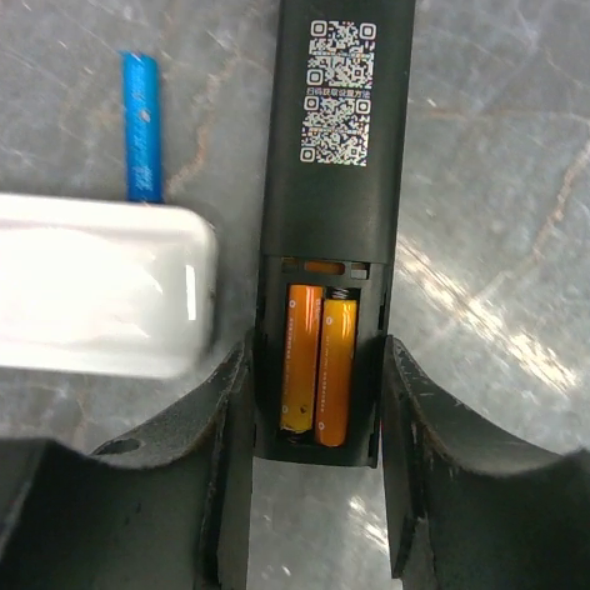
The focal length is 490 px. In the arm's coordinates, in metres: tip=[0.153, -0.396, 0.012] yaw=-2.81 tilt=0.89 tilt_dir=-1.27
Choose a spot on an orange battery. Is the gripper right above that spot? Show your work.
Orange battery: at (303, 324)
Where the gripper would land: (321, 355)
Gap right in the picture ≈ -0.005 m
Gap up in the picture ≈ 0.010 m
Picture right, in the arm's axes = (cos(yaw), sin(yaw)) = (cos(-2.81), sin(-2.81)) = (-0.946, -0.326)
Picture up, in the arm's axes = (-sin(yaw), cos(yaw)) = (0.326, -0.946)
Move = gap right · picture right + gap up · picture up = -0.005 · (-0.946, -0.326) + 0.010 · (0.326, -0.946) = (0.008, -0.008) m
New position = tip + move = (0.153, -0.396) + (0.008, -0.008) = (0.161, -0.404) m
Length of the move = √(0.008² + (-0.008)²) = 0.011 m
Lined up (within 0.02 m)? 0.011 < 0.02, so yes
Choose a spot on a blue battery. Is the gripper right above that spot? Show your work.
Blue battery: at (141, 101)
Where the gripper would land: (321, 355)
Gap right in the picture ≈ -0.051 m
Gap up in the picture ≈ 0.075 m
Picture right, in the arm's axes = (cos(yaw), sin(yaw)) = (cos(-2.81), sin(-2.81)) = (-0.946, -0.326)
Picture up, in the arm's axes = (-sin(yaw), cos(yaw)) = (0.326, -0.946)
Move = gap right · picture right + gap up · picture up = -0.051 · (-0.946, -0.326) + 0.075 · (0.326, -0.946) = (0.073, -0.054) m
New position = tip + move = (0.153, -0.396) + (0.073, -0.054) = (0.226, -0.450) m
Length of the move = √(0.073² + (-0.054)²) = 0.091 m
Lined up (within 0.02 m)? 0.091 ≥ 0.02, so no
